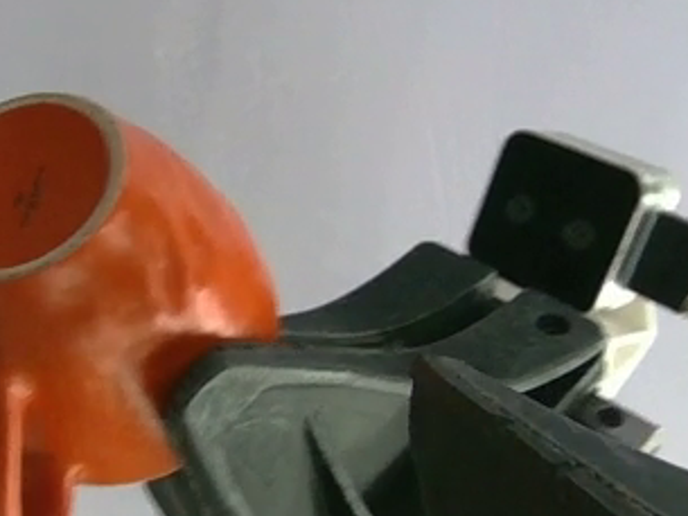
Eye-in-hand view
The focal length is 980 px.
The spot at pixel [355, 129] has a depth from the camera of 736 millimetres.
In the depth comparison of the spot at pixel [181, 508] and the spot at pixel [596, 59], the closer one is the spot at pixel [181, 508].
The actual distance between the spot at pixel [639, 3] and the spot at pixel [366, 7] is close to 177 millimetres.
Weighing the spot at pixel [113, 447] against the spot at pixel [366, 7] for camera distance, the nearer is the spot at pixel [113, 447].
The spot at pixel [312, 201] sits 754 millimetres from the camera.
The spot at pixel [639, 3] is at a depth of 696 millimetres.
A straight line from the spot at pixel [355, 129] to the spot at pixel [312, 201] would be 64 millimetres long.
